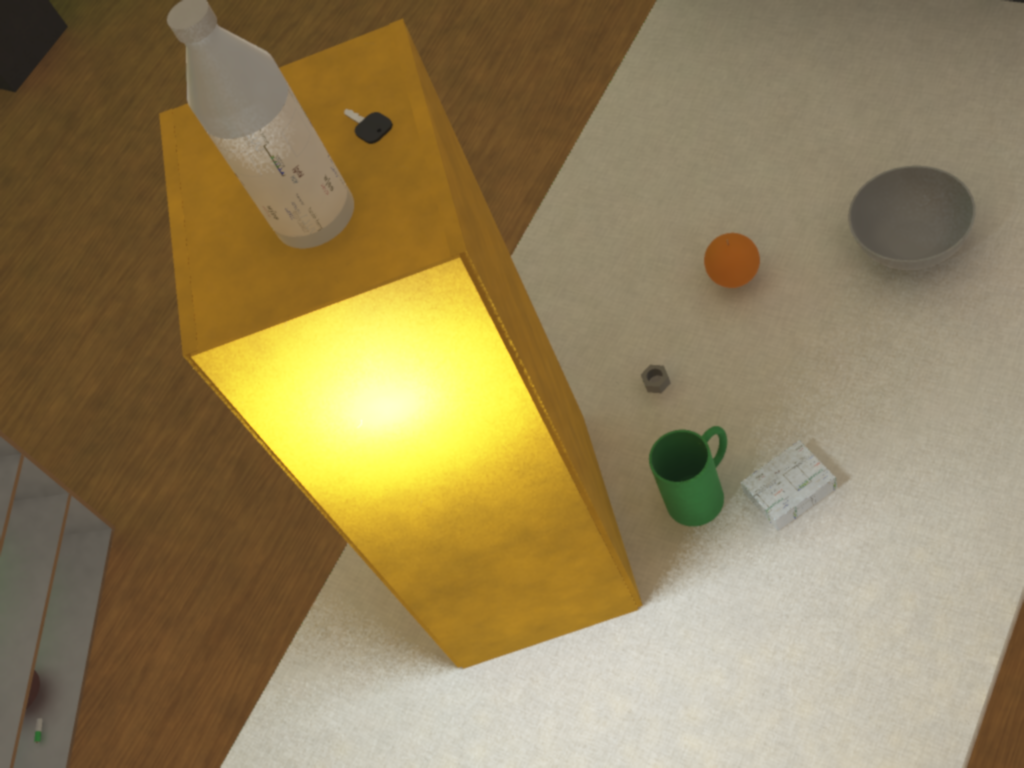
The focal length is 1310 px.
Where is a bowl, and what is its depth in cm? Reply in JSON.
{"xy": [912, 217], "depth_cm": 172.3}
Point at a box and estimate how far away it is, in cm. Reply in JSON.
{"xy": [789, 485], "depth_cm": 154.3}
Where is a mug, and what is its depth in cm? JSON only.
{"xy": [684, 464], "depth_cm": 159.1}
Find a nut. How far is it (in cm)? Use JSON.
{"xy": [652, 373], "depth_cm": 170.3}
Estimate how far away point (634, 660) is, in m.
1.513
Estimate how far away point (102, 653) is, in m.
2.514
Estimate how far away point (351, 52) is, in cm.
114.1
